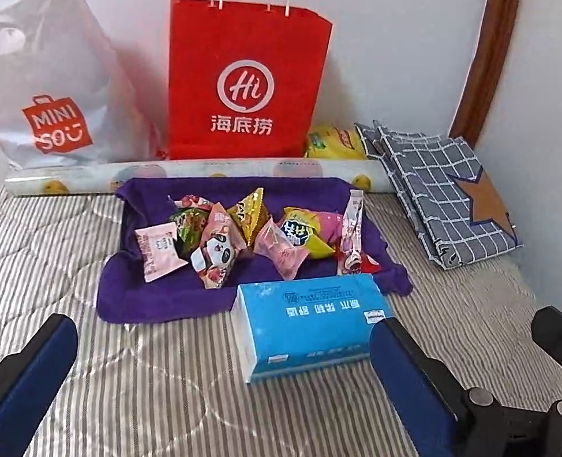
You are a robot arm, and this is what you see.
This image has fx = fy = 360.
Guess how far the surface at x=267, y=278 is from the lens.
Options: 43.2 cm | 68.4 cm | 27.3 cm | 17.2 cm
=> 43.2 cm
Which has the larger distance to the camera, the surface at x=108, y=21 or the surface at x=390, y=177?
Options: the surface at x=108, y=21 | the surface at x=390, y=177
=> the surface at x=390, y=177
What is the depth value of the surface at x=169, y=380?
Options: 12.7 cm | 31.1 cm | 8.1 cm | 19.9 cm
=> 31.1 cm
Give the depth of the surface at x=119, y=138 relative to the camera.
Options: 21.6 cm | 32.0 cm | 47.4 cm | 70.3 cm
=> 47.4 cm
Tell me the distance from the camera to the surface at x=125, y=209.
Options: 43.0 cm | 21.4 cm
=> 43.0 cm
